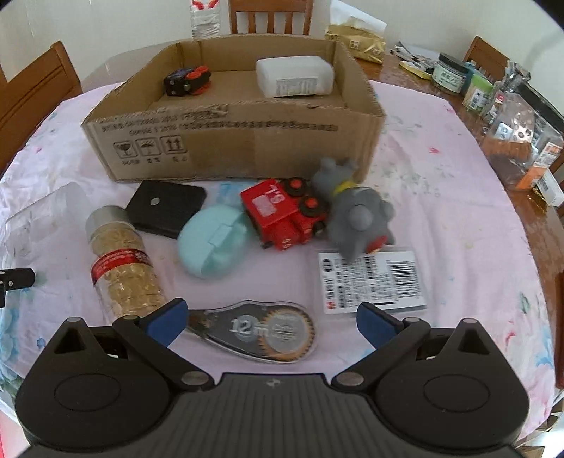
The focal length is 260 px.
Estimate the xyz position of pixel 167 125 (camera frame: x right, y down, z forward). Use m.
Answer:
(-0.081, -0.089, 0.175)

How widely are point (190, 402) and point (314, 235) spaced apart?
0.512 ft

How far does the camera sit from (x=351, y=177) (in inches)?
7.51

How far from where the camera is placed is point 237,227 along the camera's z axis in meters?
0.180

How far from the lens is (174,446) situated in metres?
0.034

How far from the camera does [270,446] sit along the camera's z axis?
0.036 m

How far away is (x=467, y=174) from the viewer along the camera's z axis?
25.4cm

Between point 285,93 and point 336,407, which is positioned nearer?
point 336,407

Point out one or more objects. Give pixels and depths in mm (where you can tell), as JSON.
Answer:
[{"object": "small black-and-orange toy car", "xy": [186, 81], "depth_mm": 273}, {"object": "teardrop-shaped clear correction-tape dispenser", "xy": [261, 333]}]

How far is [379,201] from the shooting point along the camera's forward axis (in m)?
0.171

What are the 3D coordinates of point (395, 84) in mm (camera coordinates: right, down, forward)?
(221, -287, 377)

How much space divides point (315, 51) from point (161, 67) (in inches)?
8.72

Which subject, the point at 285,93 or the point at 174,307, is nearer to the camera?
the point at 174,307

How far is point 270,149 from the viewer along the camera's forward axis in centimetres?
19.5

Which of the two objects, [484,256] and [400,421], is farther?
[484,256]

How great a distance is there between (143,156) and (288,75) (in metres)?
0.183

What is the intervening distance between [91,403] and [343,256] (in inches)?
6.57

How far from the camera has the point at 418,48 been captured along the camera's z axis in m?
0.903
